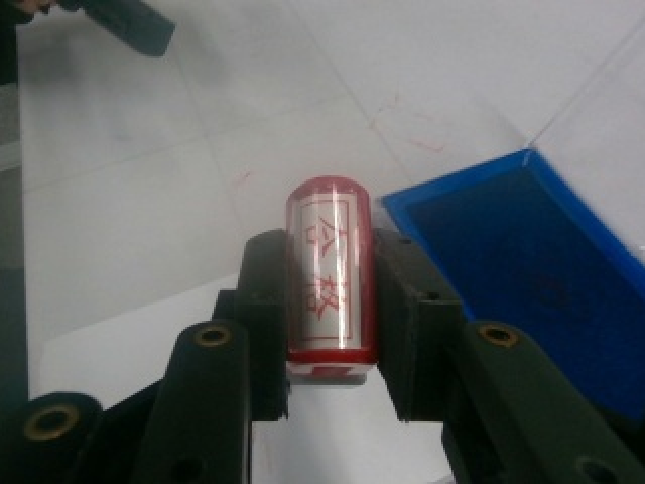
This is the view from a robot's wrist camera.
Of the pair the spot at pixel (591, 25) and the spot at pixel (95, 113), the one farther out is the spot at pixel (591, 25).
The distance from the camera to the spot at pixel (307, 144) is 248 millimetres.
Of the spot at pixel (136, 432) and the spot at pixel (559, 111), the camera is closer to the spot at pixel (136, 432).
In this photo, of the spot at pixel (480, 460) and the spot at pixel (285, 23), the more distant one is the spot at pixel (285, 23).
